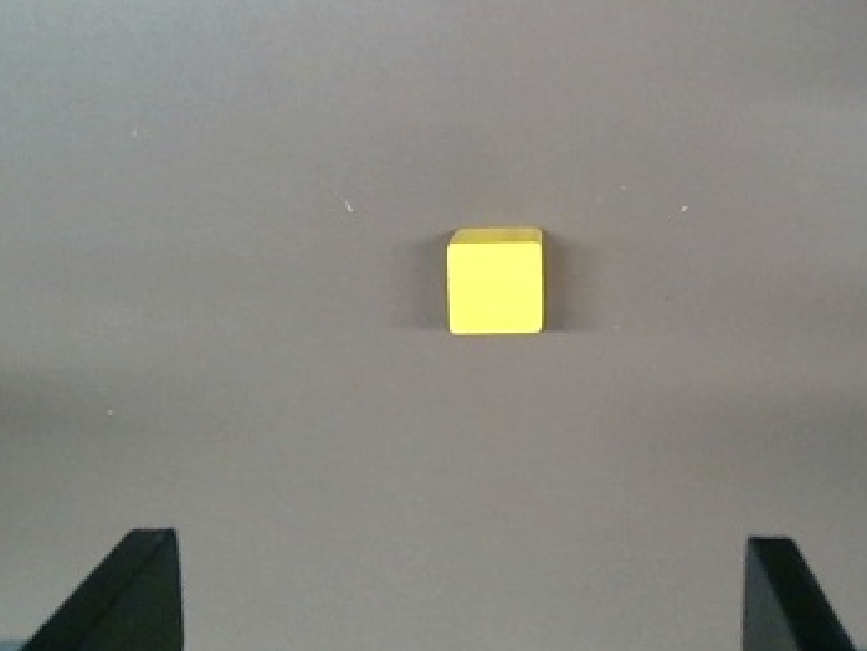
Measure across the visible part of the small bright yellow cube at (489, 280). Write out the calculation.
True size ≈ 5.3 cm
Edge pixels: (445, 282), (544, 279)
Size in the image = √((544 - 445)² + (282 - 279)²) = 99 px
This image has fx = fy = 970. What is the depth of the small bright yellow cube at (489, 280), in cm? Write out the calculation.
Depth = focal length · true size / size in the image = 970 · 5.3 / 99 = 51.9 cm
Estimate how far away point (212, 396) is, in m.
0.579
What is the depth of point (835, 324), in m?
0.558
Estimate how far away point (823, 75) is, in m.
0.535
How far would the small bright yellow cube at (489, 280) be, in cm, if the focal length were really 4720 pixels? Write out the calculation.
Depth = focal length · true size / size in the image = 4720 · 5.3 / 99 = 252.7 cm
